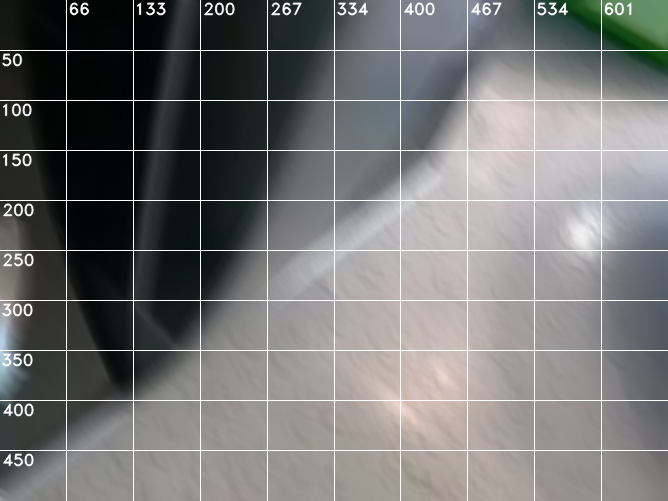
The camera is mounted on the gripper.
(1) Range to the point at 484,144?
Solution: About 351 mm
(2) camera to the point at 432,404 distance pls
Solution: About 270 mm
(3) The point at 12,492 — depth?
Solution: About 217 mm
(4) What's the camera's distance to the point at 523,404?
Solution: About 280 mm
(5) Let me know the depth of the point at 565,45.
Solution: About 412 mm
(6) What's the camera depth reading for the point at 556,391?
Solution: About 287 mm
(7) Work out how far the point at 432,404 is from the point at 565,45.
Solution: About 203 mm
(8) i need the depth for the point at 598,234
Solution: About 340 mm
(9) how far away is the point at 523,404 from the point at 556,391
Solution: About 13 mm
